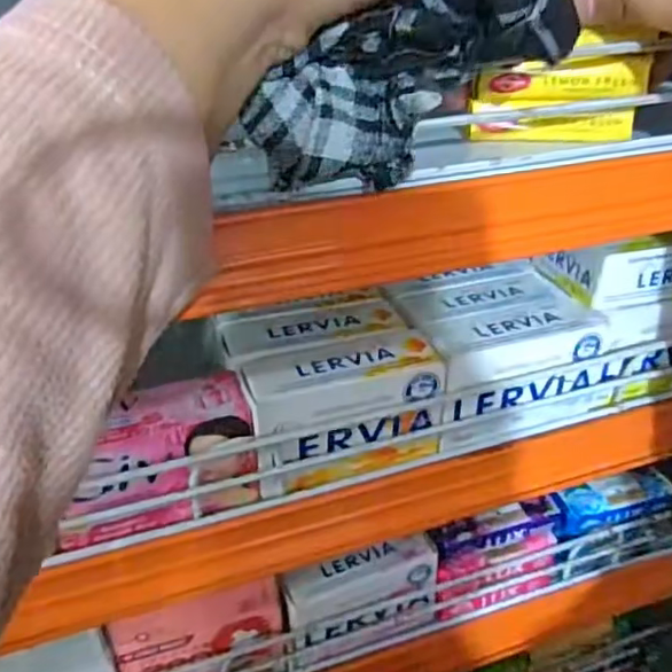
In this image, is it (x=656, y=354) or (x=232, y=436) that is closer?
(x=232, y=436)

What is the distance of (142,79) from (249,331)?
19.0 centimetres

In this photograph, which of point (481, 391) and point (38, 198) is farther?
point (481, 391)

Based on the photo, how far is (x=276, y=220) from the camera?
26.0 cm

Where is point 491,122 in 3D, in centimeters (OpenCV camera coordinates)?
(7.1, -9.8, 31.0)

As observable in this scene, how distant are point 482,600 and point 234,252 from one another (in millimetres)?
302

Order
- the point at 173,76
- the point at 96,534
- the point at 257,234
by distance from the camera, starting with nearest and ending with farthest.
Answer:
the point at 173,76 < the point at 257,234 < the point at 96,534

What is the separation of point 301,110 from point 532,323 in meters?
0.175

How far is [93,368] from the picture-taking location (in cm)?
15.8

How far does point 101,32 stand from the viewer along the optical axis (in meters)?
0.160

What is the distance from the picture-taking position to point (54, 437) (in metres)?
0.151

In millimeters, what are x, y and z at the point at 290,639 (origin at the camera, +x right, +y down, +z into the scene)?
(-27, 178, 397)

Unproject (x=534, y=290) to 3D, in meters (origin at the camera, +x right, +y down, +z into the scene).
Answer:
(0.111, -0.025, 0.377)

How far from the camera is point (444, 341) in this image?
336mm

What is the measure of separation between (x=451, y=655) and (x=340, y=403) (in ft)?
0.758

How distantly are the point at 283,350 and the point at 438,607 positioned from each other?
0.700 ft

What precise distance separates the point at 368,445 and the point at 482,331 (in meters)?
0.081

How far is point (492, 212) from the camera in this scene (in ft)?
0.916

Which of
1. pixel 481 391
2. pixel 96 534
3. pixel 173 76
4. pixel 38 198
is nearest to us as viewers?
pixel 38 198

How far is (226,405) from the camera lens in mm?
306

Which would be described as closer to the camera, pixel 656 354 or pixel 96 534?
pixel 96 534

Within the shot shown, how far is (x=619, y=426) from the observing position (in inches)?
15.39

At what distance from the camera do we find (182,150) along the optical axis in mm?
176
